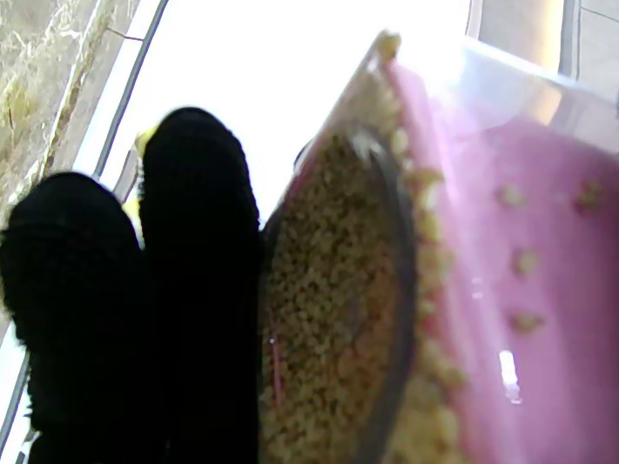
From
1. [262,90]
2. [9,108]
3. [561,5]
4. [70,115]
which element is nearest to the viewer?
[9,108]

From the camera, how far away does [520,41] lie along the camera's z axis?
566 millimetres

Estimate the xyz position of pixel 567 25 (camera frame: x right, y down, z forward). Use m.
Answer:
(0.328, -0.263, 0.583)

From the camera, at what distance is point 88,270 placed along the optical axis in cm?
7.9

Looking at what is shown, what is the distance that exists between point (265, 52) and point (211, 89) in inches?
2.82

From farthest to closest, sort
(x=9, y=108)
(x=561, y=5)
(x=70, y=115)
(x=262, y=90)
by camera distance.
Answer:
(x=561, y=5) > (x=262, y=90) > (x=70, y=115) > (x=9, y=108)

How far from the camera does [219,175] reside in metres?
0.097

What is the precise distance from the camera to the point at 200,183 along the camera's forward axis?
0.096 meters

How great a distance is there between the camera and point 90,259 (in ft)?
0.260

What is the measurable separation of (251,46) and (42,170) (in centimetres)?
24.4

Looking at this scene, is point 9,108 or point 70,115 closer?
point 9,108

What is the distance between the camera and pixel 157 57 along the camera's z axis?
1.726 feet

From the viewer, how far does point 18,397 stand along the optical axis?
0.429 meters

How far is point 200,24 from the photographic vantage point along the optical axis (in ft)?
1.758

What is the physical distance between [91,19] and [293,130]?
200mm

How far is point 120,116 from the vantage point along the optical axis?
50.6cm

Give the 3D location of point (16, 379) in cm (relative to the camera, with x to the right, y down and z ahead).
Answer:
(-24.9, 12.8, 43.0)

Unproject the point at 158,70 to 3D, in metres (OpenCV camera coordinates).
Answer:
(-0.155, -0.167, 0.521)

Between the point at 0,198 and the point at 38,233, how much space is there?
1.116 ft

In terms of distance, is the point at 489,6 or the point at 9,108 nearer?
the point at 9,108

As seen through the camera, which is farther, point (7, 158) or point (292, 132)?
point (292, 132)

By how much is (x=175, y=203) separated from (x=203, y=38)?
0.487 meters

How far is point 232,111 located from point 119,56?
0.437ft
